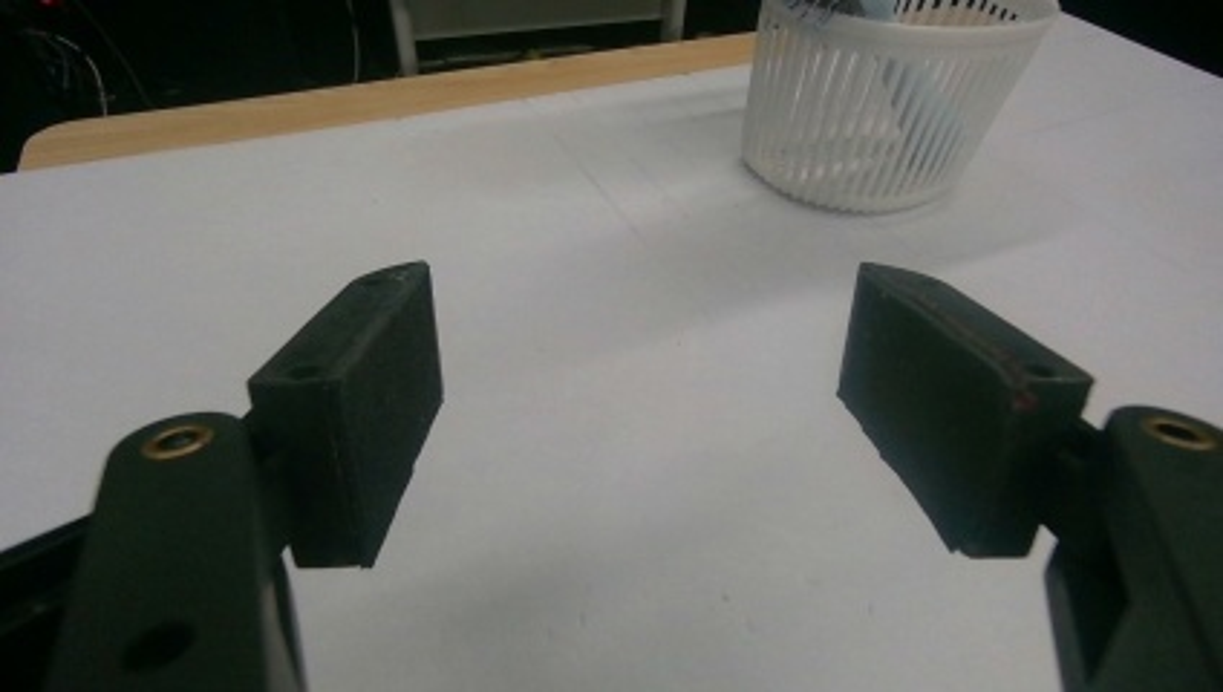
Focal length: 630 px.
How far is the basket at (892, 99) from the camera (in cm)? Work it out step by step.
True size: about 12.2 cm
Opposite edges: (745, 106), (1002, 106)
Size in pixels = 1002 - 745 = 257 px
Depth = focal length * true size / size in pixels = 630 * 12.2 / 257 = 29.9 cm
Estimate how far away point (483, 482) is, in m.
0.204
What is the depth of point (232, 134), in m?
0.380
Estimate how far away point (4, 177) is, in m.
0.303
